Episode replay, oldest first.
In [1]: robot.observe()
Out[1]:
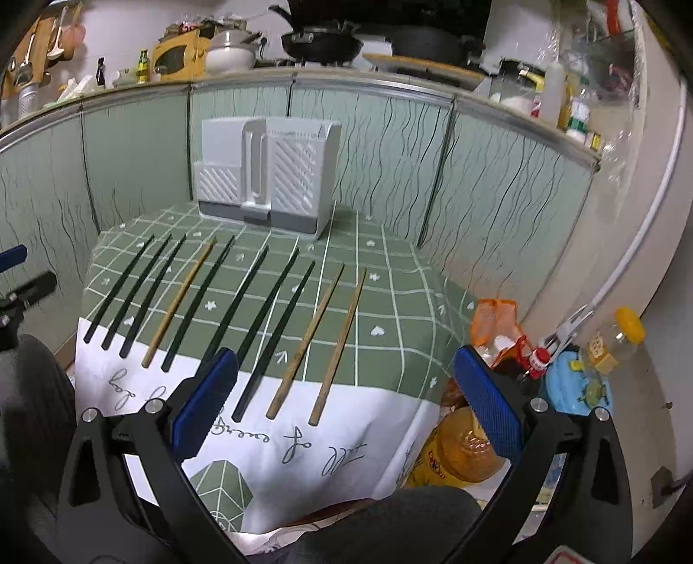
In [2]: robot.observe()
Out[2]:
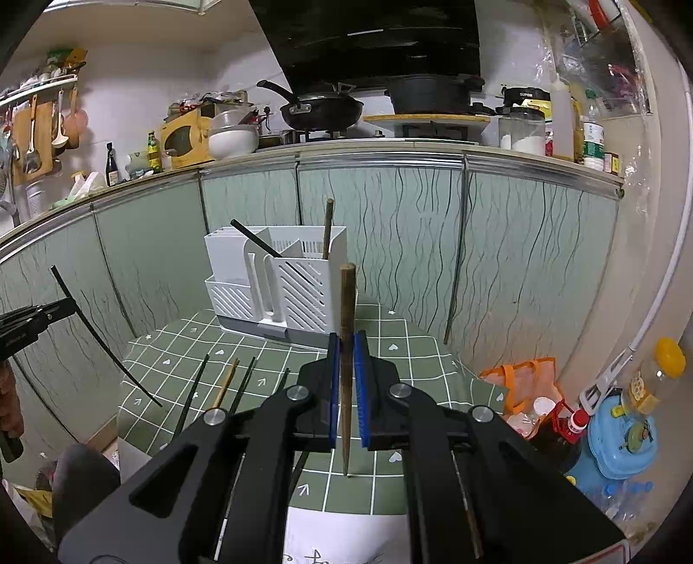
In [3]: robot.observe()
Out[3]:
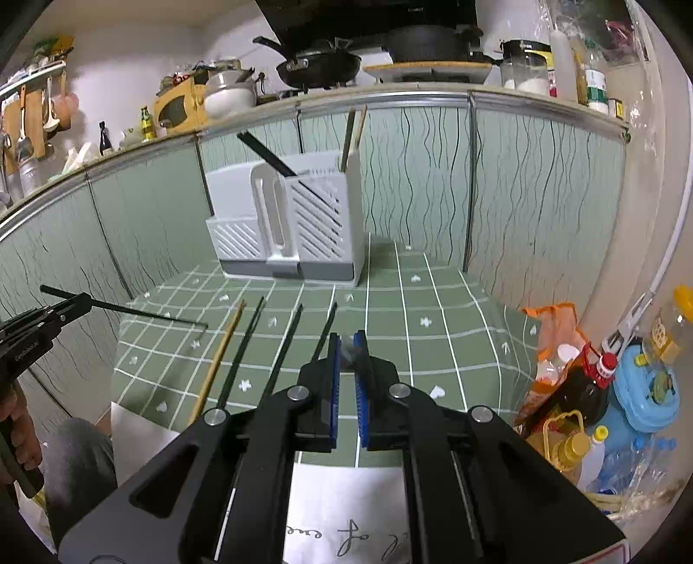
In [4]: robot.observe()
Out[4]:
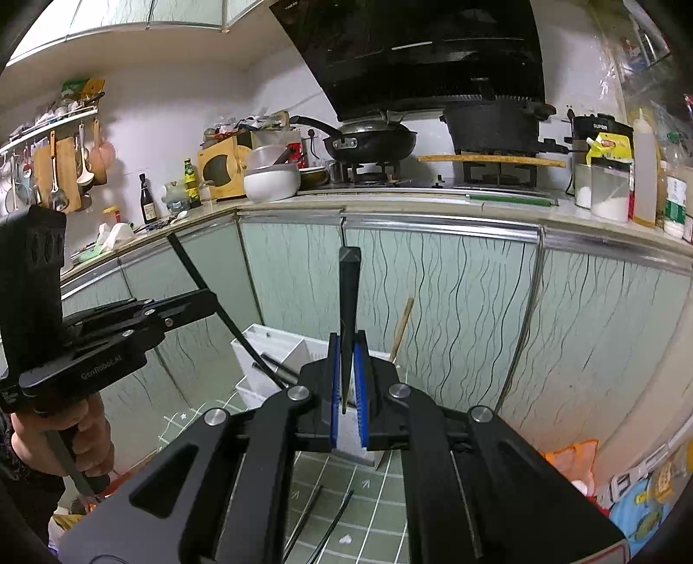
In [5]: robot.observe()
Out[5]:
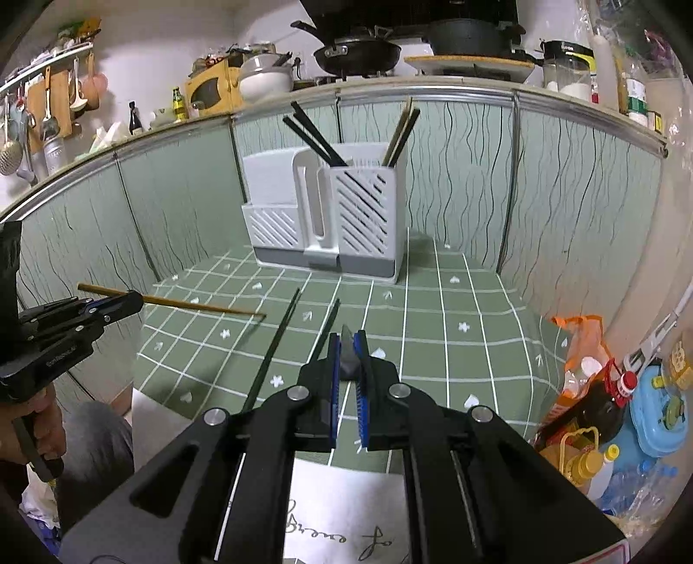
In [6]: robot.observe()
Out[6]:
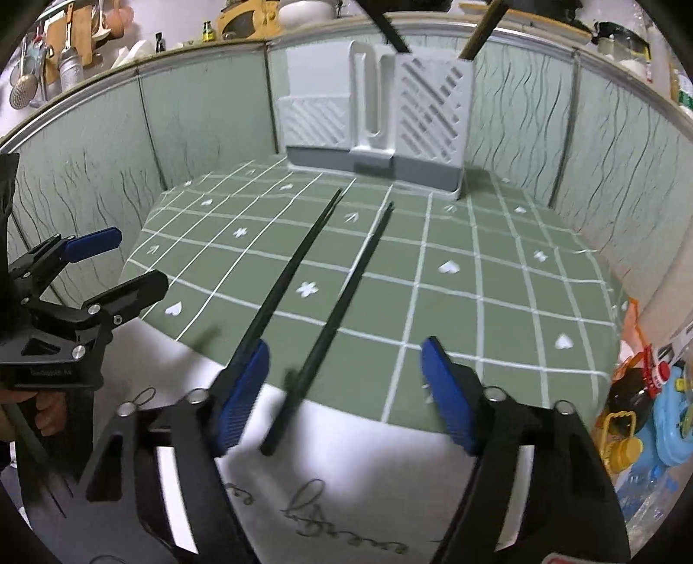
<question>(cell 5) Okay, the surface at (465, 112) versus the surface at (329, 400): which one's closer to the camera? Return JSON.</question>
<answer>{"answer": "surface at (329, 400)"}</answer>
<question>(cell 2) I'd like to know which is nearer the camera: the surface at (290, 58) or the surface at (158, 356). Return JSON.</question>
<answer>{"answer": "surface at (158, 356)"}</answer>
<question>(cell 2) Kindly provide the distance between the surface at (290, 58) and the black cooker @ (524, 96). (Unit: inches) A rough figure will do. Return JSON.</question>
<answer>{"answer_in": 39}</answer>
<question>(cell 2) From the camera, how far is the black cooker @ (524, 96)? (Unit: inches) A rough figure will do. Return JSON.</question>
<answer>{"answer_in": 22}</answer>
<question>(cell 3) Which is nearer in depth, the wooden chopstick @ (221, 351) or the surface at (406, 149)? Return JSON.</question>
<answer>{"answer": "wooden chopstick @ (221, 351)"}</answer>
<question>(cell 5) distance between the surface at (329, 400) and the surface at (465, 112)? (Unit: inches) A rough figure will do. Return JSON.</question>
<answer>{"answer_in": 25}</answer>
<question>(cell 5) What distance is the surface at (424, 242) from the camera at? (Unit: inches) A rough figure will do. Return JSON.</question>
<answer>{"answer_in": 18}</answer>
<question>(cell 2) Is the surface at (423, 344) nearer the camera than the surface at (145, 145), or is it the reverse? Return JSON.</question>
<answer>{"answer": "surface at (423, 344)"}</answer>
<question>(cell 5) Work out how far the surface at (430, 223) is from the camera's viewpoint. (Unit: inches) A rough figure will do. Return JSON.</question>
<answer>{"answer_in": 26}</answer>
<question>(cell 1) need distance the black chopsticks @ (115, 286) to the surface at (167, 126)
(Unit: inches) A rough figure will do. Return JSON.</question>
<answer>{"answer_in": 30}</answer>
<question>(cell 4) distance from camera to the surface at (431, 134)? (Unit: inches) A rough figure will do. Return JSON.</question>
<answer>{"answer_in": 36}</answer>
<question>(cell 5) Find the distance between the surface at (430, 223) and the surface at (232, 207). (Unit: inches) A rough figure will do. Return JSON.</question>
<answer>{"answer_in": 28}</answer>
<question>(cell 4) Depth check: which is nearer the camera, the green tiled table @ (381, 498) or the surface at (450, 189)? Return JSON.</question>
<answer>{"answer": "green tiled table @ (381, 498)"}</answer>
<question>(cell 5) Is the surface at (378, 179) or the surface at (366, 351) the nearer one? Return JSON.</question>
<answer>{"answer": "surface at (366, 351)"}</answer>
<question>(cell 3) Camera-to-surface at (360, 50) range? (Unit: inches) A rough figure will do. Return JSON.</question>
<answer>{"answer_in": 35}</answer>
